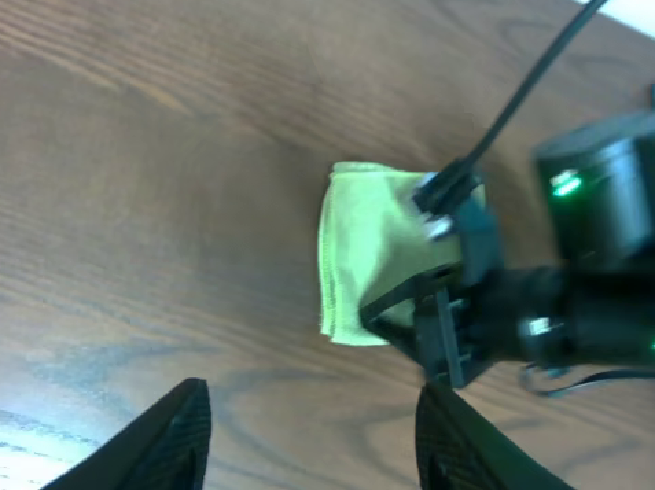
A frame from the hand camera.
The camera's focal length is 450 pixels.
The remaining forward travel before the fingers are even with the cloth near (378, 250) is 277 millimeters.
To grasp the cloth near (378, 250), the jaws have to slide right.
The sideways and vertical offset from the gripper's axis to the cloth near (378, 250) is 60 millimeters to the right and 105 millimeters down.
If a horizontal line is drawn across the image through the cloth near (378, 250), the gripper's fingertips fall below it.
